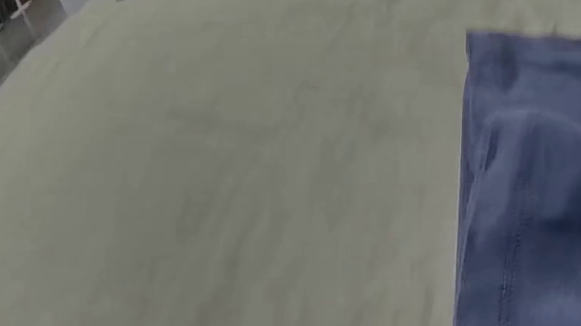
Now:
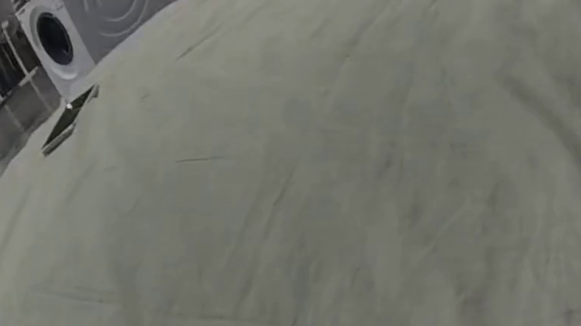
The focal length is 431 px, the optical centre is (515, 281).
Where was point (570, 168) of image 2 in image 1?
out of view
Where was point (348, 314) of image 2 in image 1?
[432, 1]
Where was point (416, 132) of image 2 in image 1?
out of view
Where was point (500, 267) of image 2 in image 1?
out of view
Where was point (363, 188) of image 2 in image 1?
out of view
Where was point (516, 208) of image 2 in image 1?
out of view
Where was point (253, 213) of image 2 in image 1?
out of view
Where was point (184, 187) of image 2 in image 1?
out of view
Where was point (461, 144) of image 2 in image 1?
out of view
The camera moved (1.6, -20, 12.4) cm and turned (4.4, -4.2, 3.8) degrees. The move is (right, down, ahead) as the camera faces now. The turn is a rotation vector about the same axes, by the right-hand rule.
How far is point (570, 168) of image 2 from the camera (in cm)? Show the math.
In image 1: out of view, so can't triangulate
Depth by eye ≈ 21.5 cm
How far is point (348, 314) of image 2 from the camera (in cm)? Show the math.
In image 1: (432, 1)
Lens distortion: too large to triangulate
Depth by eye ≈ 17.4 cm
